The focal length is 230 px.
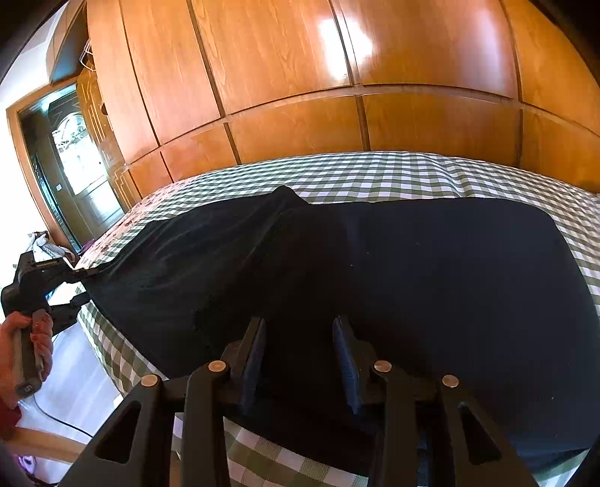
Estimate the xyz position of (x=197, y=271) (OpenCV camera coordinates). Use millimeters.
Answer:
(-103, 12, 211)

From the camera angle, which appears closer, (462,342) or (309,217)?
(462,342)

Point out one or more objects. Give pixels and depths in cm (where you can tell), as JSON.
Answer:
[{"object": "doorway", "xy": [75, 158]}, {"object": "green-and-white checked sheet", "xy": [374, 171], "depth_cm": 33.8}, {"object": "dark cable", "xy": [56, 419]}, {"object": "wooden wardrobe", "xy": [300, 74], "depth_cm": 39.6}]

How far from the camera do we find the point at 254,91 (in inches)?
17.90

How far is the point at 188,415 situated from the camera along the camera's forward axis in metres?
0.049

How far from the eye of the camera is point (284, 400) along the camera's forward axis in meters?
0.109

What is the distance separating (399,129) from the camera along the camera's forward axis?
0.412m

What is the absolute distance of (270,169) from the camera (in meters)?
0.471

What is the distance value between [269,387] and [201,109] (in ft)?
2.316

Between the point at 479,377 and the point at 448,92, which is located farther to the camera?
the point at 448,92

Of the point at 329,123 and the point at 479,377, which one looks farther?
the point at 329,123

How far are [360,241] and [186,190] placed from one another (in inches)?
20.41

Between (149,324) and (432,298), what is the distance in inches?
8.93

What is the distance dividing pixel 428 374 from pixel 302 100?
553 mm

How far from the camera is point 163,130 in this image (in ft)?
1.992

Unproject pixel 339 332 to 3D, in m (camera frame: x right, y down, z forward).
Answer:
(0.019, 0.035, 0.106)

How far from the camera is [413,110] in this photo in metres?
0.371

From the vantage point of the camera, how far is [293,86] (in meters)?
0.422
